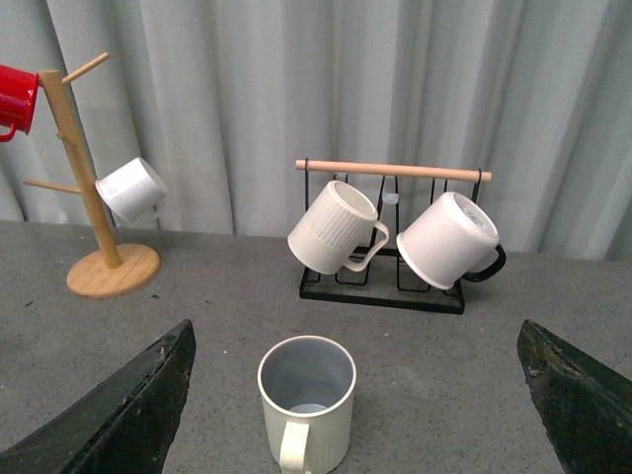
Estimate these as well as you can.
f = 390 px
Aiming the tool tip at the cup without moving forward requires 1.9 centimetres left and 27.3 centimetres down.
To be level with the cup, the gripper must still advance 19.1 centimetres.
